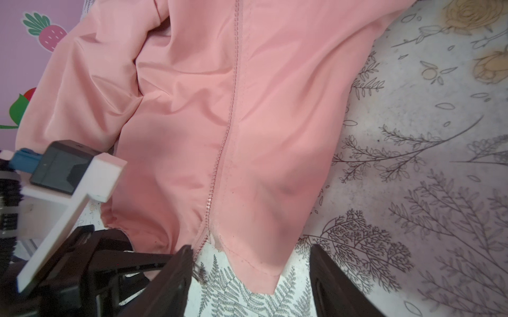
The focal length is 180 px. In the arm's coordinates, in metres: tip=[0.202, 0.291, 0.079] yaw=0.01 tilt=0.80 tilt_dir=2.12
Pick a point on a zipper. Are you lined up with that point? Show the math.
Zipper: at (220, 164)
Where the gripper would land if lowered straight down: (277, 237)
Error right in the picture ≈ -0.058 m
Error up in the picture ≈ 0.057 m
Picture right, in the arm's axes = (cos(yaw), sin(yaw)) = (cos(0.01), sin(0.01)) = (1.000, 0.010)
Picture up, in the arm's axes = (-sin(yaw), cos(yaw)) = (-0.010, 1.000)
Move = error right · picture right + error up · picture up = -0.058 · (1.000, 0.010) + 0.057 · (-0.010, 1.000) = (-0.059, 0.056) m
Goal = tip + move = (0.202, 0.291) + (-0.059, 0.056) = (0.143, 0.347) m
Distance to move = √((-0.059)² + 0.056²) = 0.081 m
Lined up (within 0.02 m)? 0.081 ≥ 0.02, so no
